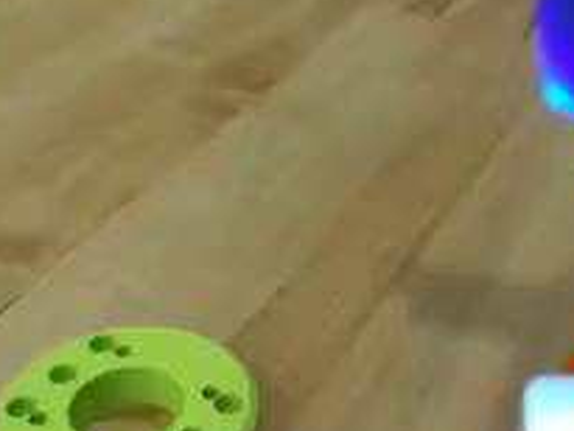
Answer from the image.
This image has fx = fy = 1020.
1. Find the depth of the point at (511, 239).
The point at (511, 239) sits about 47.4 cm away.
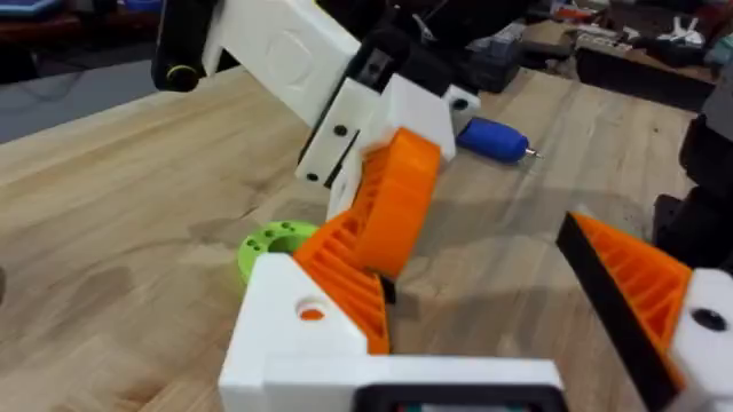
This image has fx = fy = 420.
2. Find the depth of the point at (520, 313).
The point at (520, 313) sits about 37.2 cm away.
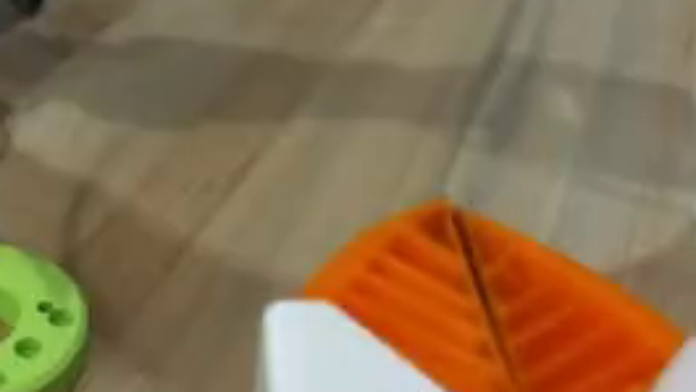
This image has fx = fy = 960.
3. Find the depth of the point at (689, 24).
The point at (689, 24) sits about 69.0 cm away.
